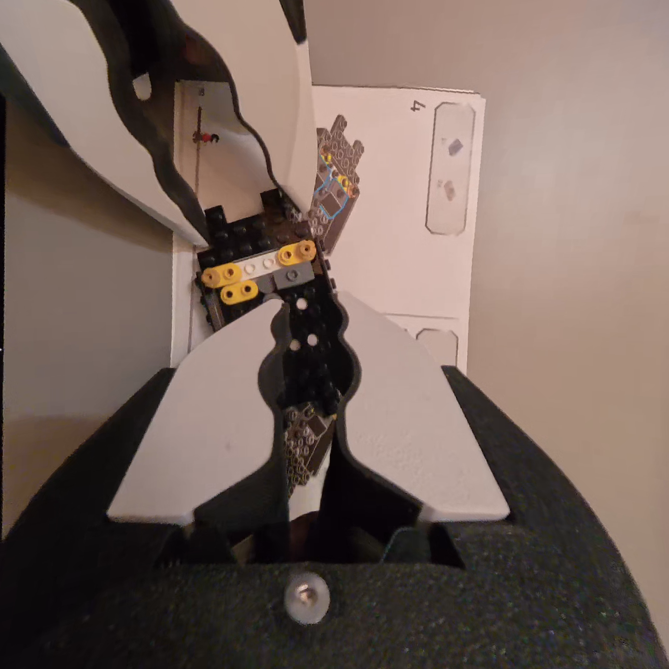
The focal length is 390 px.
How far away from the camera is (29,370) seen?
6.43 inches

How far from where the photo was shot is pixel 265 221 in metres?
0.160

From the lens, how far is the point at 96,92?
0.358 ft

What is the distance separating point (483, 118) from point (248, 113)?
10.4 centimetres

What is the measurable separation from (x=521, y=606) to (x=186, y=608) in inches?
1.66

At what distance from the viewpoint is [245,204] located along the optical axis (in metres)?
0.163

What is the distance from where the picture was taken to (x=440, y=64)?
6.44 inches

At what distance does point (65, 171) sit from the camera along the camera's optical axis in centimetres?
15.9

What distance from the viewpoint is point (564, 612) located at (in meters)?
0.054

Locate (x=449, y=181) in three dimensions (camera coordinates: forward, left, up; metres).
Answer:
(0.167, -0.048, 0.065)

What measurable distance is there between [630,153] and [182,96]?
0.190 metres

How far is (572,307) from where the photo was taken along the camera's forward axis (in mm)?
173

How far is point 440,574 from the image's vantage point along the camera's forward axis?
5.3cm

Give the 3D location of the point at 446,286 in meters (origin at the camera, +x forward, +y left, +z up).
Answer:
(0.170, -0.047, 0.021)

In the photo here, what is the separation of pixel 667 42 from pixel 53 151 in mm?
261

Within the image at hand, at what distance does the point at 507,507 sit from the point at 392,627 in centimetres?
2.9

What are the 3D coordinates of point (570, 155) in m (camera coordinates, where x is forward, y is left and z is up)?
(0.169, -0.098, 0.076)

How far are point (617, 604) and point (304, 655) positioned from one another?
43 millimetres
